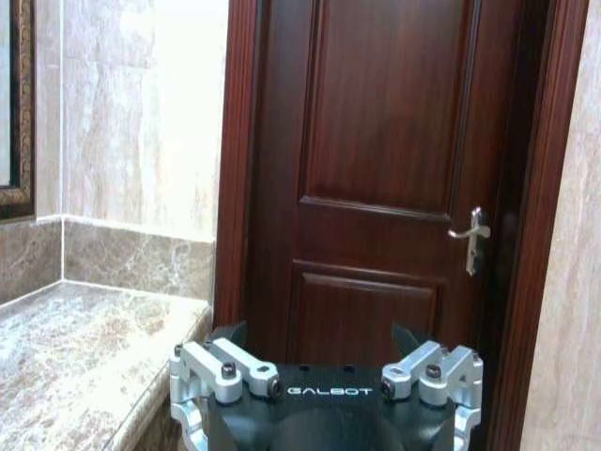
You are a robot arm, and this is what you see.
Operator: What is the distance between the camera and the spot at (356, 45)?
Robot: Depth: 79.1 cm.
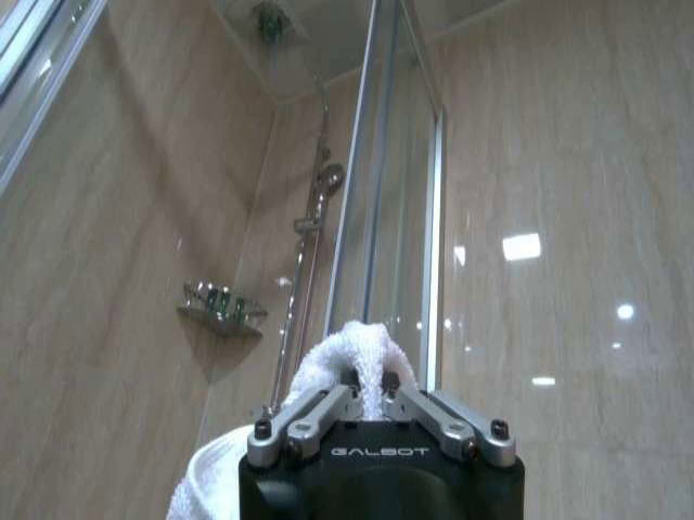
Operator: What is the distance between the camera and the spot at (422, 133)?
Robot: Depth: 104.0 cm.
